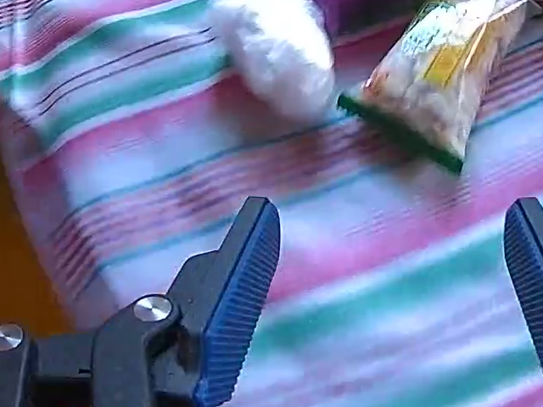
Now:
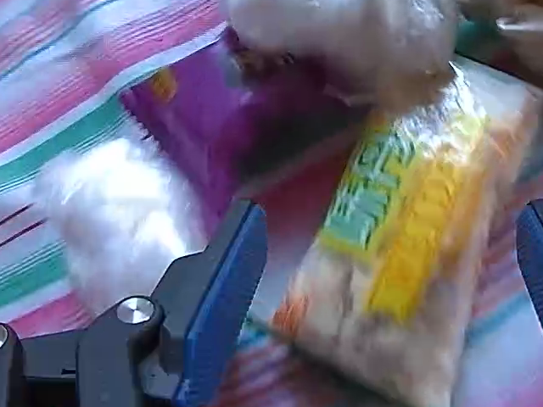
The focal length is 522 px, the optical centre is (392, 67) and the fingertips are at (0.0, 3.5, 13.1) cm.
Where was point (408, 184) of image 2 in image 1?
[450, 24]
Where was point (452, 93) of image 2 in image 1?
out of view
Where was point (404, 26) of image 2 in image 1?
out of view
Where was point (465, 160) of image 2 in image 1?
[482, 19]
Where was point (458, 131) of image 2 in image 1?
[479, 5]
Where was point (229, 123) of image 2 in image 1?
out of view
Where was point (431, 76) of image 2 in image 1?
out of view
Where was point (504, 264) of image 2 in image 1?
[497, 93]
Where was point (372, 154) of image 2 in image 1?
[430, 9]
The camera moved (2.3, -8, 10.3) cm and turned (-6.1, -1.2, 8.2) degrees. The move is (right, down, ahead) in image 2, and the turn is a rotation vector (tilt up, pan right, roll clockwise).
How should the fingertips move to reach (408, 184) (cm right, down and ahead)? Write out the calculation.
In image 1: (450, 24)
Lens distortion: small
Corrected for the turn = (450, 24) rotated by (6.1, 1.2, -8.2) degrees = (451, -41)
Shift in y = -41 - 184 = -225 px
Pixels from centre = -41 - 67 = -108 px
Depth = (focal length · move down - pixels from centre · move ahead) / shift = (522 · (-8) - (-108) · 10.3) / (-225) = (-4176 - (-1112.4)) / (-225) = -3063.6 / (-225) = 13.6 cm
Right of the camera = (x - centre x) · depth / focal length = (408 - 392) · 13.6 / 522 = 0.4 cm
Down from the camera = (y - centre y) · depth / focal length = (184 - 67) · 13.6 / 522 = 3.0 cm
From the fingertips = (right, down, depth) - fingertips = (0.4, 3.0, 13.6) - (0.0, 3.5, 13.1) = (0.4, -0.5, 0.5) cm
Between the fingers? maybe
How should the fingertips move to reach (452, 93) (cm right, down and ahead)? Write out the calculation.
In image 1: out of view, so can't triangulate
Depth by eye ≈ 14.8 cm
Right of the camera = (x - centre x) · depth / focal length = (452 - 392) · 14.8 / 522 = 1.7 cm
Down from the camera = (y - centre y) · depth / focal length = (93 - 67) · 14.8 / 522 = 0.7 cm
From the fingertips = (right, down, depth) - fingertips = (1.7, 0.7, 14.8) - (0.0, 3.5, 13.1) = (1.7, -2.8, 1.7) cm
Between the fingers? no
